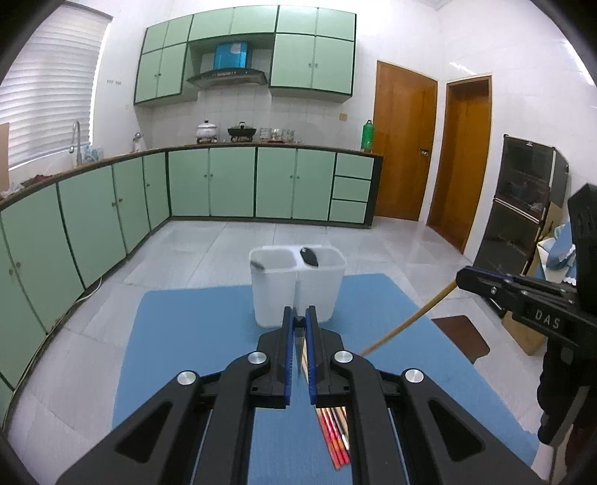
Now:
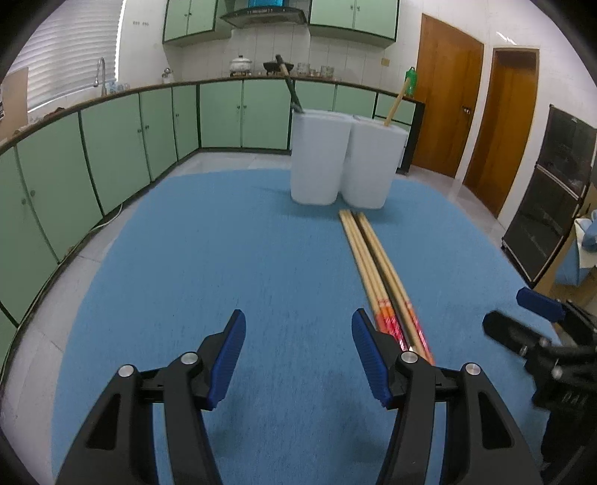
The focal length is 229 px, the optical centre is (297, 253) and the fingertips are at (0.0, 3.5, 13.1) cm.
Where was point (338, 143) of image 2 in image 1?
[288, 284]
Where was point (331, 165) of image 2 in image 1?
[284, 299]
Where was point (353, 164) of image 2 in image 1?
[302, 292]
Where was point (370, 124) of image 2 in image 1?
[313, 269]
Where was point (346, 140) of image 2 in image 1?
[294, 282]
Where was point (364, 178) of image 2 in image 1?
[313, 301]
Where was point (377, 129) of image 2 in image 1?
[319, 271]
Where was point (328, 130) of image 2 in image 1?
[279, 277]
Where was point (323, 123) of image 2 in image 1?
[275, 274]
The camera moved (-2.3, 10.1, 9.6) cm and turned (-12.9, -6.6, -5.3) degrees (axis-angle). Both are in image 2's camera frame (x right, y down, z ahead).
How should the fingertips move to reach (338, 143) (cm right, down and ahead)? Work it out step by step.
Same point in image 1: (288, 284)
Lens distortion: too large to triangulate
Depth ≈ 24.7 cm
Right of the camera ≈ 4.9 cm
Down from the camera ≈ -13.0 cm
Offset = (right, down, depth) − fingertips = (4.9, -13.0, 24.7) − (0.0, 3.5, 13.1) = (4.9, -16.5, 11.6) cm
Between the fingers? no
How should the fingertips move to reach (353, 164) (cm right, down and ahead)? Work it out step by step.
Same point in image 1: (302, 292)
Lens distortion: too large to triangulate
Depth ≈ 27.2 cm
Right of the camera ≈ 7.2 cm
Down from the camera ≈ -11.4 cm
Offset = (right, down, depth) − fingertips = (7.2, -11.4, 27.2) − (0.0, 3.5, 13.1) = (7.2, -14.9, 14.1) cm
Between the fingers? no
